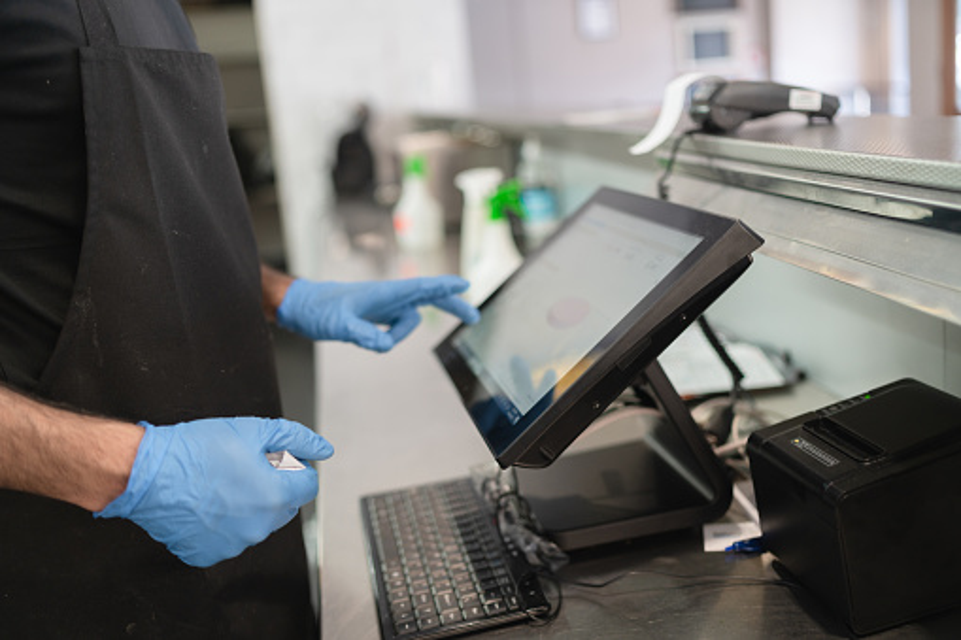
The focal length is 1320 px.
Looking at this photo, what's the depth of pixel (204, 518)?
95.0 cm
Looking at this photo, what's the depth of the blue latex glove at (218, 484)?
95.2 cm
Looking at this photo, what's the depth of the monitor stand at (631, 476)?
111.0 cm
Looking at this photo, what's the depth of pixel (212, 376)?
107.1 cm
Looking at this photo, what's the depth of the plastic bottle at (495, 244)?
179.4 cm
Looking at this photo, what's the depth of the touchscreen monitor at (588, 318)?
103.7 cm
